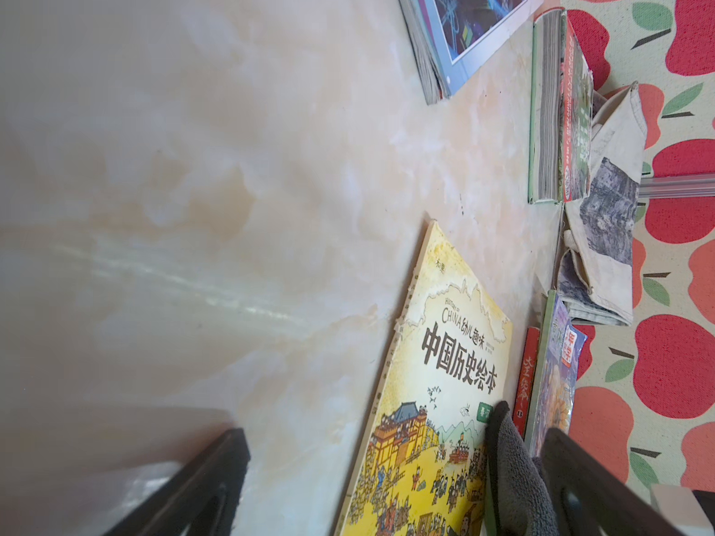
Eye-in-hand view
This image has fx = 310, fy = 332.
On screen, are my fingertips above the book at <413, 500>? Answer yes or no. yes
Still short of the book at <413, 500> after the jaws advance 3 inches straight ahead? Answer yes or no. no
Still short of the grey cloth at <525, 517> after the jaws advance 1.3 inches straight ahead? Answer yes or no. yes
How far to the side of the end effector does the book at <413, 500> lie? 1.1 centimeters to the right
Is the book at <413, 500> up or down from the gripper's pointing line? down
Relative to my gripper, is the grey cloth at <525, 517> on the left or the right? right
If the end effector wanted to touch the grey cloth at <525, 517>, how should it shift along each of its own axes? 10.5 centimeters to the right / 18.7 centimeters down / 7.0 centimeters forward
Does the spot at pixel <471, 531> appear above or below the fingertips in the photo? below
